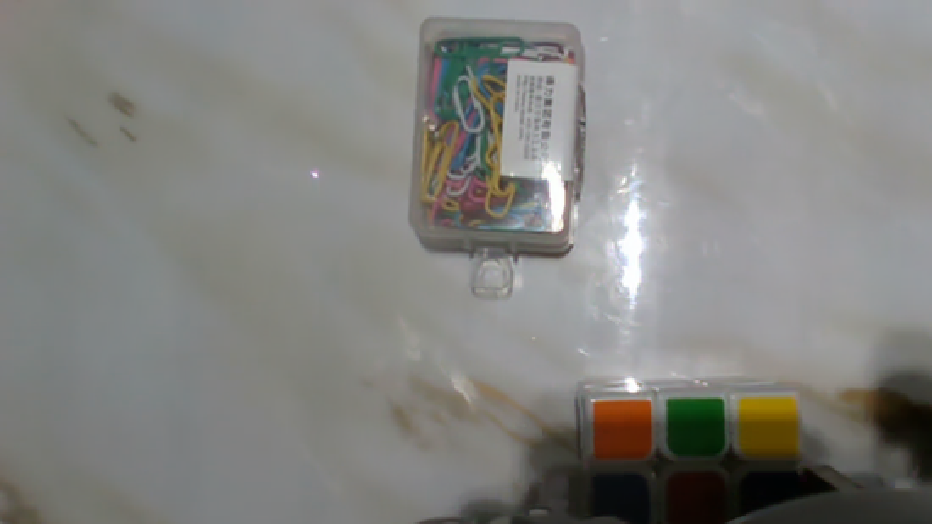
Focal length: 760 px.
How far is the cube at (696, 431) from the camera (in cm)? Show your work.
True size ≈ 1.4 cm
Edges: (696, 397), (696, 457)
Apparent size = 457 - 397 = 60 px
Distance from the camera = focal length × true size / apparent size = 760 × 1.4 / 60 = 17.7 cm
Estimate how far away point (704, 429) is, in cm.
17.9
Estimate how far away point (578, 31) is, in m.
0.239
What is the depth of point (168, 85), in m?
0.262
